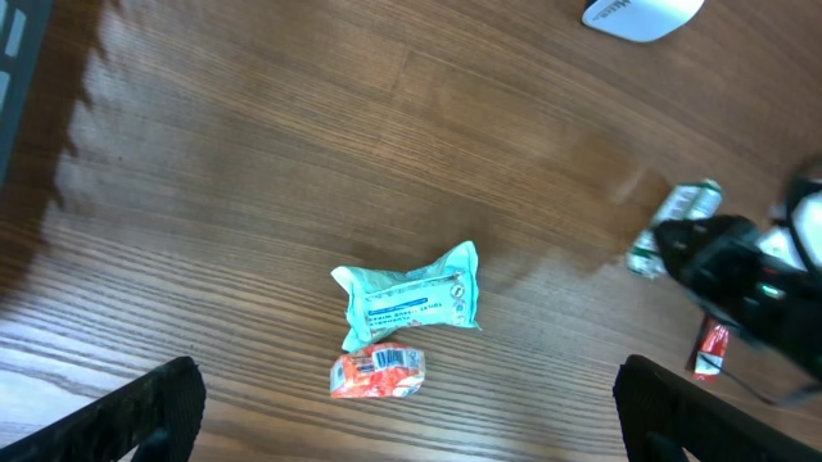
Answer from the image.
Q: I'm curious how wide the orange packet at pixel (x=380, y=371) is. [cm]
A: Roughly 4.1 centimeters
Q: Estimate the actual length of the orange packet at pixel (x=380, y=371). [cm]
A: Roughly 7.4 centimeters
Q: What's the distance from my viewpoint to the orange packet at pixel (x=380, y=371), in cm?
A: Roughly 33.0 centimeters
